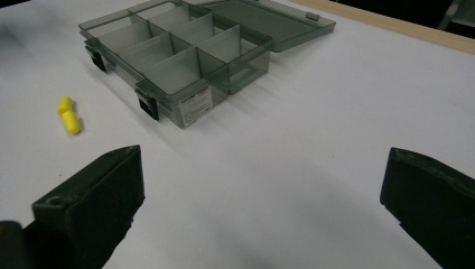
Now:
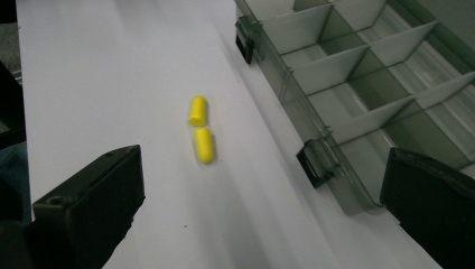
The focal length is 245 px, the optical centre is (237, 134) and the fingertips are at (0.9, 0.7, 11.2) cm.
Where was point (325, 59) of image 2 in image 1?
[141, 44]
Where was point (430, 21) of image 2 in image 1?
[207, 13]
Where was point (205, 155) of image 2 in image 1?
[72, 128]
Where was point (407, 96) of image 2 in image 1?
[191, 46]
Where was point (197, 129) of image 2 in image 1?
[63, 114]
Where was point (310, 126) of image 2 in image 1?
[134, 79]
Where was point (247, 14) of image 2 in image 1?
[89, 38]
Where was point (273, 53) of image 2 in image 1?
[112, 55]
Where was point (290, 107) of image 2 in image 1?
[131, 81]
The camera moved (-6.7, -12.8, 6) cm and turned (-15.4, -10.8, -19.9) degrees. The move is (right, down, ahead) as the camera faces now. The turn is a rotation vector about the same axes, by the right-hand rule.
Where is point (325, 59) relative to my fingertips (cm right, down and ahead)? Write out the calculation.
Match in image 1: (141, 44)
Lens distortion: small
Without the rotation = (141, 44) rotated by (15.4, 10.8, 19.9) degrees = (231, -58)
Shift in y = -58 − 59 = -117 px
Pixels from centre = -58 − 134 = -192 px
Depth = (focal length × move down − pixels from centre × move ahead) ÷ shift = (245 × (-12.8) − (-192) × 6) ÷ (-117) = (-3136 − (-1152)) ÷ (-117) = -1984 ÷ (-117) = 17.0 cm
Right of the camera = (x − centre x) × depth ÷ focal length = (325 − 237) × 17.0 ÷ 245 = 6.1 cm
Down from the camera = (y − centre y) × depth ÷ focal length = (59 − 134) × 17.0 ÷ 245 = -5.2 cm
Offset = (right, down, depth) − fingertips = (6.1, -5.2, 17.0) − (0.9, 0.7, 11.2) = (5.2, -5.9, 5.8) cm
Between the fingers? no
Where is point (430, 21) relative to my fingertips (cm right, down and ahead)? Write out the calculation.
Match in image 1: (207, 13)
Lens distortion: small
Without the rotation = (207, 13) rotated by (15.4, 10.8, 19.9) degrees = (317, -80)
Shift in x = 317 − 430 = -113 px
Pixels from centre = 317 − 237 = 80 px
Depth = (focal length × move right − pixels from centre × move ahead) ÷ shift = (245 × (-6.7) − 80 × 6) ÷ (-113) = (-1641.5 − 480) ÷ (-113) = -2121.5 ÷ (-113) = 18.8 cm
Right of the camera ≈ 15.1 cm
Down from the camera ≈ -8.7 cm
Offset = (right, down, depth) − fingertips = (15.1, -8.7, 18.8) − (0.9, 0.7, 11.2) = (14.2, -9.4, 7.6) cm
Between the fingers? no
